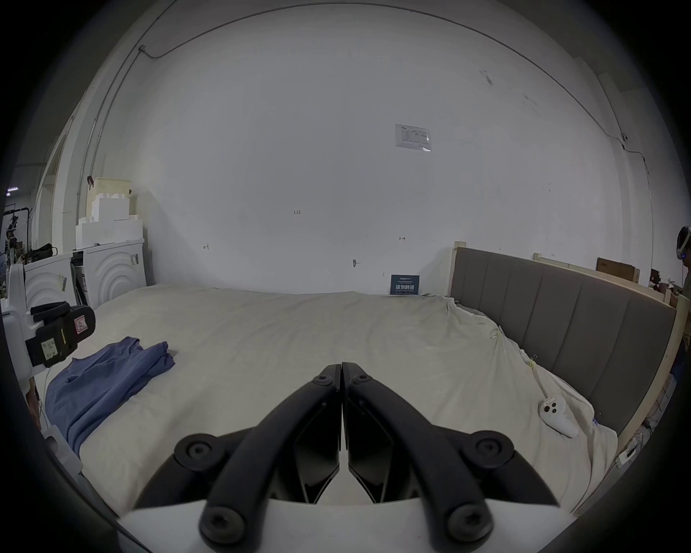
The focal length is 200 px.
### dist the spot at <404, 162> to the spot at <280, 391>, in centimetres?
122.6 cm.

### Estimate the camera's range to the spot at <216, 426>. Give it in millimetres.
269 mm.

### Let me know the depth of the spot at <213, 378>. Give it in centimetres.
39.0 cm.

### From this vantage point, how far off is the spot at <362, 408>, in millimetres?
72 mm.

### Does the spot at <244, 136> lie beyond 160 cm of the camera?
No.

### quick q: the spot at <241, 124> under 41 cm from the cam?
No.

